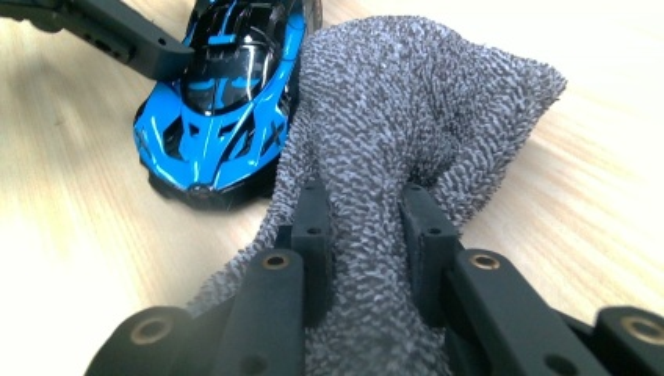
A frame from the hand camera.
**Question:** what is distance between the spot at pixel <44, 169> and the grey cloth at <406, 124>
**Answer:** Around 17.3 centimetres.

**Question:** how far away is the spot at pixel <66, 251> from the spot at pixel <44, 39>
**Answer:** Around 17.6 centimetres.

**Question:** Of the spot at pixel <151, 204> and the grey cloth at <406, 124>, which one is farther from the camera?
**Answer:** The spot at pixel <151, 204>.

**Question:** Range to the spot at pixel <257, 58>?
**Answer:** Around 14.2 centimetres.

